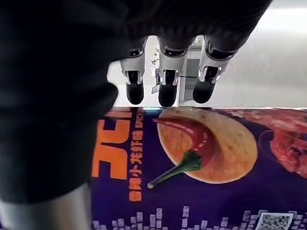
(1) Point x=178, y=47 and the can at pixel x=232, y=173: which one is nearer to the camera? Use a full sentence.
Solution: Between point x=178, y=47 and the can at pixel x=232, y=173, the one that comes first in depth is the can at pixel x=232, y=173.
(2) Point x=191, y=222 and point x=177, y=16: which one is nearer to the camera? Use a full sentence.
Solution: Between point x=191, y=222 and point x=177, y=16, the one that comes first in depth is point x=177, y=16.
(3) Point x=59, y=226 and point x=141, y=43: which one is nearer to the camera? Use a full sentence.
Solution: Between point x=59, y=226 and point x=141, y=43, the one that comes first in depth is point x=59, y=226.
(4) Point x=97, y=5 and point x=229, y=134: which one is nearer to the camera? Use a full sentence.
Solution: Between point x=97, y=5 and point x=229, y=134, the one that comes first in depth is point x=97, y=5.
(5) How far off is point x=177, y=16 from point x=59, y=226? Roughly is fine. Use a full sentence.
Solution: The distance from point x=59, y=226 to point x=177, y=16 is 7 cm.
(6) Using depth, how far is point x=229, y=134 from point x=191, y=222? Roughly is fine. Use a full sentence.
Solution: Going straight from point x=229, y=134 to point x=191, y=222 covers 5 cm.
